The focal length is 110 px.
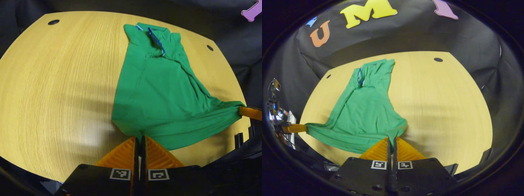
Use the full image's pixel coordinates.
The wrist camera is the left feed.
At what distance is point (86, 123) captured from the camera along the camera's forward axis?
0.198 metres

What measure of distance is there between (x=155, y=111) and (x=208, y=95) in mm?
181

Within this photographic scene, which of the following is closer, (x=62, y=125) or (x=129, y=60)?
(x=62, y=125)

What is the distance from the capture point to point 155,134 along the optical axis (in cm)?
19.9

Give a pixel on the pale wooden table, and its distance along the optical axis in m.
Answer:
(53, 85), 0.210 m

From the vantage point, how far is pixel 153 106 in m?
0.232

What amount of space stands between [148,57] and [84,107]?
22.1 cm

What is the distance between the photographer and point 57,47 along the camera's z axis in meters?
0.248

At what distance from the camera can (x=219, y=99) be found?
279 millimetres

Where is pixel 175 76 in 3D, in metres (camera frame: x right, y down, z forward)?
(0.118, -0.065, 0.270)

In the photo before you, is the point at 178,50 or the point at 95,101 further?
the point at 178,50

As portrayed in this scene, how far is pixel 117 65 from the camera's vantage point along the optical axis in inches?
10.06

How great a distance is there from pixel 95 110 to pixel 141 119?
0.313ft

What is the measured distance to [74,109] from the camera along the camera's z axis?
203mm

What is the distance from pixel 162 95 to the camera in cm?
24.4

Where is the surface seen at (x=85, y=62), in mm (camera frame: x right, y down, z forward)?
(-117, -103, 245)

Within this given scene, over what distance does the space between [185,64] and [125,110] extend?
24.3cm

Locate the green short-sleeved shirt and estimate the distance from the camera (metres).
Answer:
(158, 92), 0.246 metres
